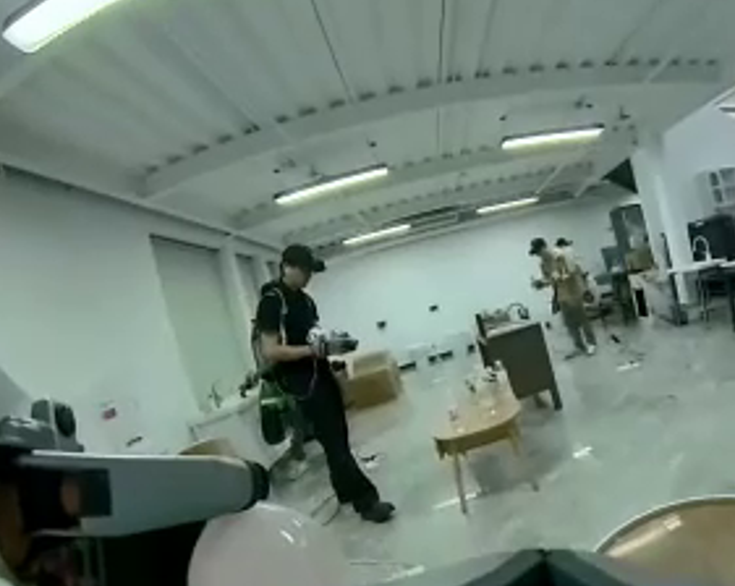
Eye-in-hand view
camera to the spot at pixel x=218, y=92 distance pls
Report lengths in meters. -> 2.748 m
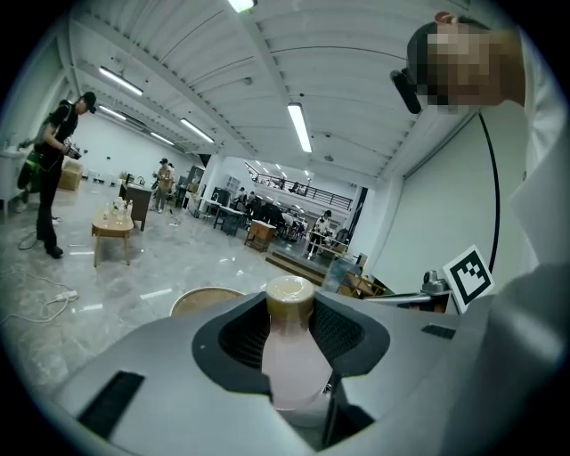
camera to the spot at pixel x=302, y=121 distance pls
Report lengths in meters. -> 1.633 m
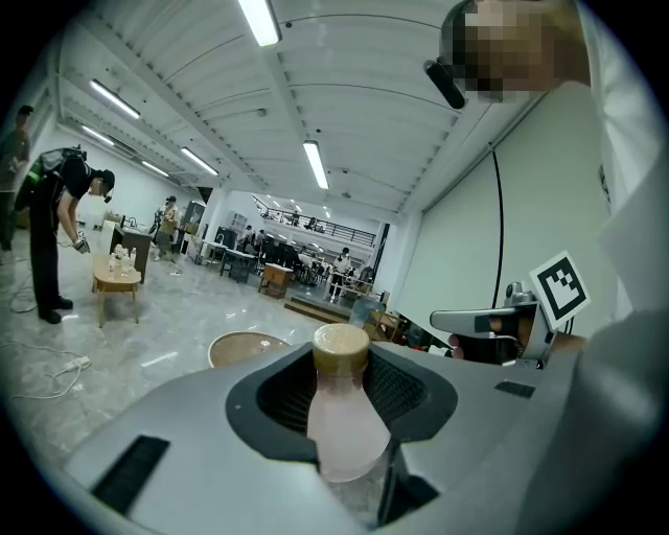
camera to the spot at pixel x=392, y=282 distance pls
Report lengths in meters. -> 2.661 m
